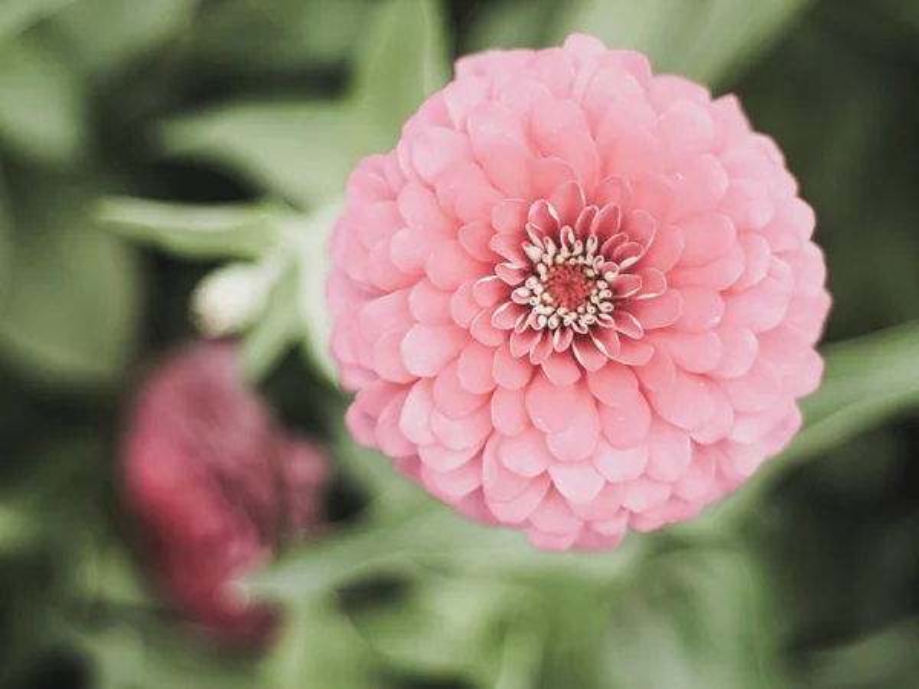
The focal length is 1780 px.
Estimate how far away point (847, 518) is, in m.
0.416
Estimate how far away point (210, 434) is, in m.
0.368
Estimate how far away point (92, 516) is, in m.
0.398
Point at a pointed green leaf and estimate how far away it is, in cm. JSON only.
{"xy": [277, 144], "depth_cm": 35.6}
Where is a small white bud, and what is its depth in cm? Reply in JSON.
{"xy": [230, 299], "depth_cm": 32.8}
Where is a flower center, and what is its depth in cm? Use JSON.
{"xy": [565, 284], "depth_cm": 25.3}
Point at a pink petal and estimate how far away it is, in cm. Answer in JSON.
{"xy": [567, 140], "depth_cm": 24.4}
